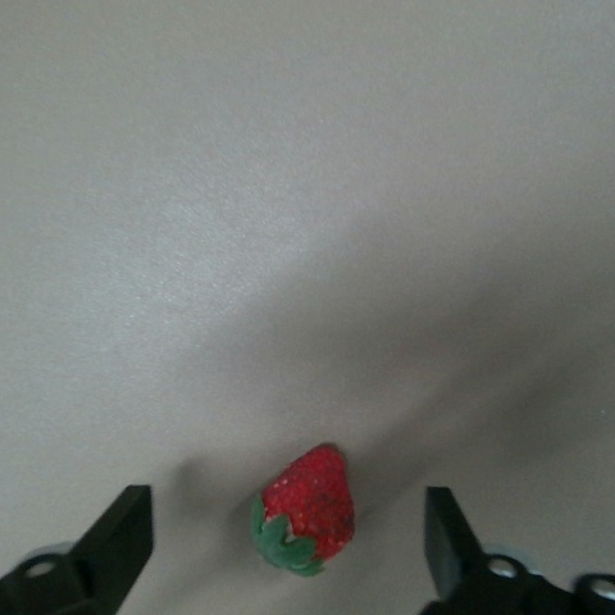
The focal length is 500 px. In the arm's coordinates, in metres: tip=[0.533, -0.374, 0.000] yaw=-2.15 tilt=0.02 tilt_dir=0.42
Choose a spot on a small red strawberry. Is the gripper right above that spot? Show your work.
Small red strawberry: at (304, 511)
Spot straight below the gripper: (289, 500)
Gap right in the picture ≈ 0.006 m
Gap up in the picture ≈ 0.003 m
Picture right, in the arm's axes = (cos(yaw), sin(yaw)) = (cos(-2.15), sin(-2.15)) = (-0.547, -0.837)
Picture up, in the arm's axes = (-sin(yaw), cos(yaw)) = (0.837, -0.547)
Move = gap right × picture right + gap up × picture up = 0.006 × (-0.547, -0.837) + 0.003 × (0.837, -0.547) = (-0.001, -0.007) m
New position = tip + move = (0.533, -0.374) + (-0.001, -0.007) = (0.532, -0.381) m
Distance to move = √((-0.001)² + (-0.007)²) = 0.007 m
Lined up (within 0.02 m)? 0.007 < 0.02, so yes
